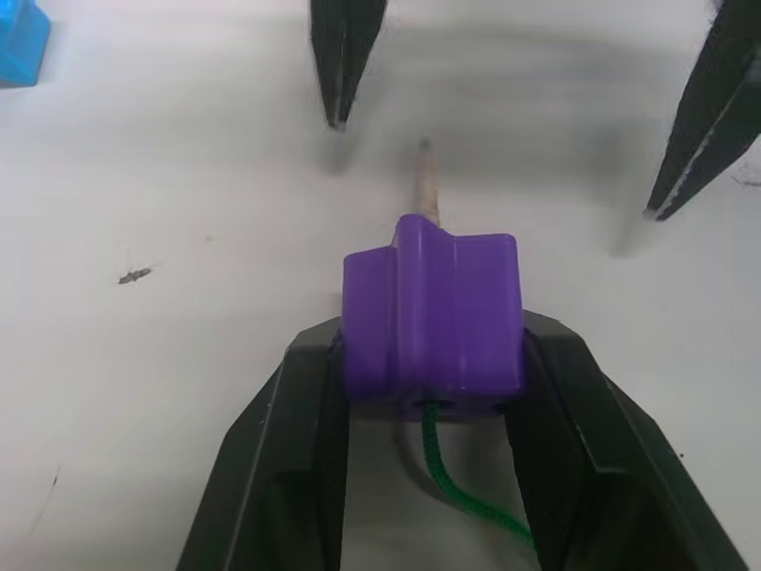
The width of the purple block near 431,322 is 0.031 m.
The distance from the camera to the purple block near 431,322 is 0.074 m.
